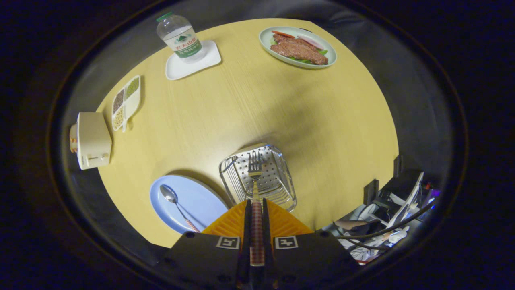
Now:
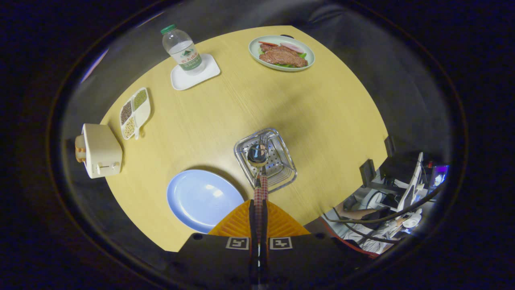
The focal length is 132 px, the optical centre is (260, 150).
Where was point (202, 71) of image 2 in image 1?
[200, 60]
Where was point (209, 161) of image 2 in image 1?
[196, 165]
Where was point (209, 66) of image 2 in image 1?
[209, 54]
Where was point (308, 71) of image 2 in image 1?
[326, 71]
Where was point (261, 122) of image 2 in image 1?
[261, 125]
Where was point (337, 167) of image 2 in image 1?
[340, 185]
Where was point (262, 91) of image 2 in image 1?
[268, 87]
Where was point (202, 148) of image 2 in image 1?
[189, 150]
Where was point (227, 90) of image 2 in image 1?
[226, 82]
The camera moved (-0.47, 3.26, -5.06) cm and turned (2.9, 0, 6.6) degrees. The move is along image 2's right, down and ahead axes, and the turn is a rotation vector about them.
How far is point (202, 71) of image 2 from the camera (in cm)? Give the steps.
Match in image 1: (200, 60)
Lens distortion: too large to triangulate
Estimated depth: about 27.8 cm
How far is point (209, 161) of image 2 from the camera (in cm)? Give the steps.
Match in image 1: (196, 165)
Lens distortion: too large to triangulate
Estimated depth: about 28.6 cm
